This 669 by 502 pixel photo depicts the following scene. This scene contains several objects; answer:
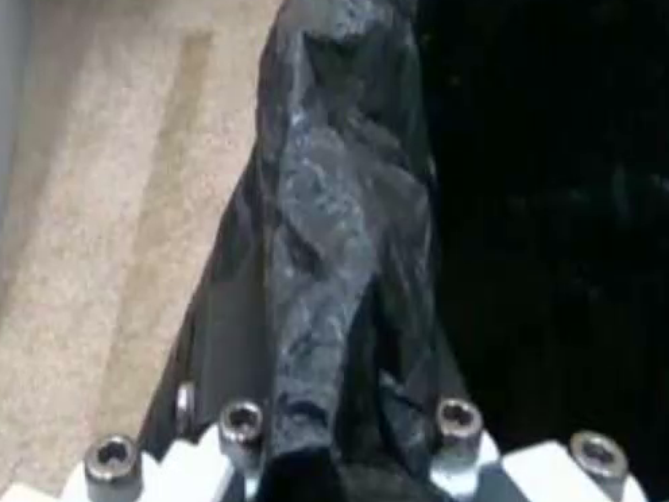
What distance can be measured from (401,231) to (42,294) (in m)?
0.563

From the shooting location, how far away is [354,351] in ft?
0.307

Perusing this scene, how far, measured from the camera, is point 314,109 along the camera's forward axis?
0.379 ft

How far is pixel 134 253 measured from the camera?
622 millimetres

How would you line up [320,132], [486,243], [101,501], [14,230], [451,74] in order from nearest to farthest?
1. [101,501]
2. [320,132]
3. [451,74]
4. [486,243]
5. [14,230]

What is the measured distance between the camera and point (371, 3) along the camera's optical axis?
0.124 m

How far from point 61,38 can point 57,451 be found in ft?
1.947

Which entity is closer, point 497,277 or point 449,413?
point 449,413

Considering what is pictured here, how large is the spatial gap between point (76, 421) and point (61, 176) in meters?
0.285

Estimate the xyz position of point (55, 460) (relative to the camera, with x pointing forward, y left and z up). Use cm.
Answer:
(47.9, 21.3, -12.1)

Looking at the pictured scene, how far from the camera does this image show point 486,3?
17.4 centimetres

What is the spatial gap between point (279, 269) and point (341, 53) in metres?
0.034

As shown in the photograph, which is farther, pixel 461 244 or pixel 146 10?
pixel 146 10

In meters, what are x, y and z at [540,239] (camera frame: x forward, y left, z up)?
(0.217, -0.063, 0.003)

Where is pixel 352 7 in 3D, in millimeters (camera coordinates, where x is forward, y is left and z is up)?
(123, -3, 33)

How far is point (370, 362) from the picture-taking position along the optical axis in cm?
9.7

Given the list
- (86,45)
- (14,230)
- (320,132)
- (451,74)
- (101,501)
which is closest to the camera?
(101,501)

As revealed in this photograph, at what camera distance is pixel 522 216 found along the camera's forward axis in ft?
0.701

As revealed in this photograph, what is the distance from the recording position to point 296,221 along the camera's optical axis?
0.344 ft

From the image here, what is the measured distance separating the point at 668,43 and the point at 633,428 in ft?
0.322

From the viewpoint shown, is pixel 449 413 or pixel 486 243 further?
pixel 486 243

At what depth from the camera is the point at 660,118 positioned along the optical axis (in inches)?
7.92

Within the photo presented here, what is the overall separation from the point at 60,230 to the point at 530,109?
0.563 metres
